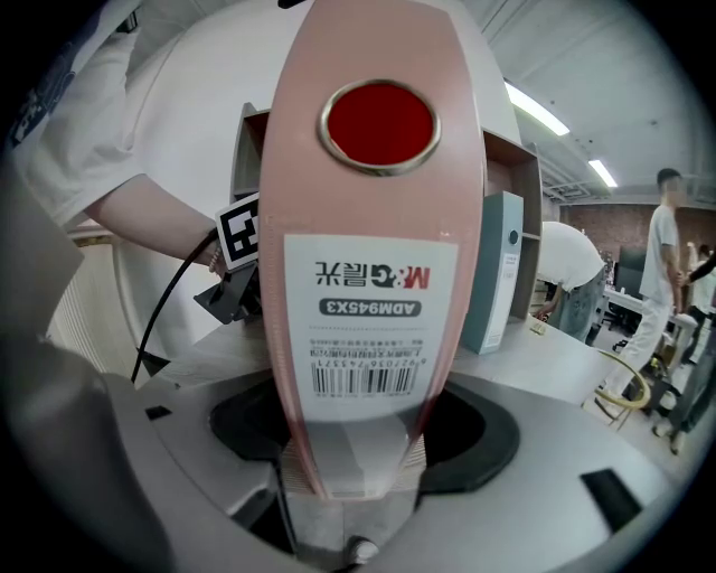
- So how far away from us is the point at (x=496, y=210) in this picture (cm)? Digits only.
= 25.1
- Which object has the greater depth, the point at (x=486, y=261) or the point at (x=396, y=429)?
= point at (x=486, y=261)
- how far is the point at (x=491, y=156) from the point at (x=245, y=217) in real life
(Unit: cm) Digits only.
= 68.7
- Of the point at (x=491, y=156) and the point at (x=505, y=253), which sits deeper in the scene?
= point at (x=491, y=156)
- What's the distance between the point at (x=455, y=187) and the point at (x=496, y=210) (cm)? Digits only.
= 33.2
